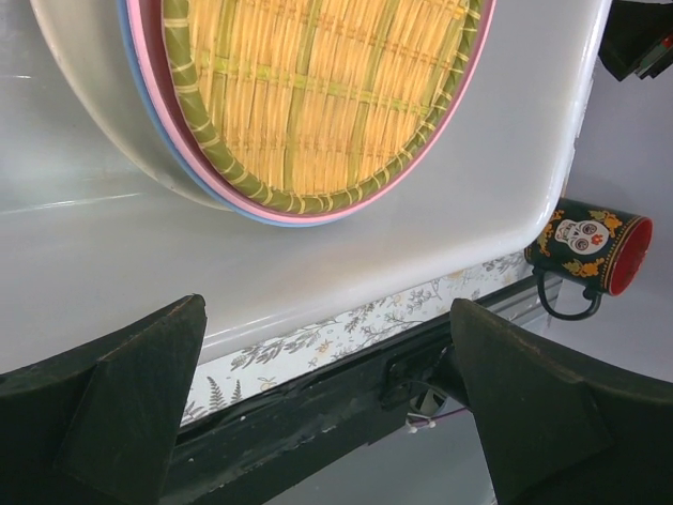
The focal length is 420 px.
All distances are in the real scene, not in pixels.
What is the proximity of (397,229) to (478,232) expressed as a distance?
0.06m

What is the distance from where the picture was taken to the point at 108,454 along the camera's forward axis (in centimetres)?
8.5

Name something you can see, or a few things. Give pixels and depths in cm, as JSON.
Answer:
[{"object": "dark skull mug", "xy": [591, 247], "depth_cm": 50.2}]

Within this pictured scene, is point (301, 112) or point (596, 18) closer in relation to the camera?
point (301, 112)

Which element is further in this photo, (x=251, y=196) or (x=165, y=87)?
(x=251, y=196)

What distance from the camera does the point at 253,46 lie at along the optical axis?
6.63 inches

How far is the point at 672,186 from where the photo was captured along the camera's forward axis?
53.7 centimetres

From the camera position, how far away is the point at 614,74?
392mm

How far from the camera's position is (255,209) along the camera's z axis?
19.6cm

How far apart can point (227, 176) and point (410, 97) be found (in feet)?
0.41

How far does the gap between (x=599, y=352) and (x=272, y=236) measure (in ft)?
2.13

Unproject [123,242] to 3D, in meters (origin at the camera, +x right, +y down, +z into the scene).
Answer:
(-0.111, -0.005, 0.215)

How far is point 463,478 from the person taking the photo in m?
0.73

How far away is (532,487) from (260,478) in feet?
1.20

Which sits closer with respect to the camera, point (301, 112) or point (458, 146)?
point (301, 112)

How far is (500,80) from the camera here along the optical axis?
11.69 inches

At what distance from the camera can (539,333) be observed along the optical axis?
0.71 m

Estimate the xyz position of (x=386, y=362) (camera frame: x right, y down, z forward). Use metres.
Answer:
(0.055, 0.120, 0.459)
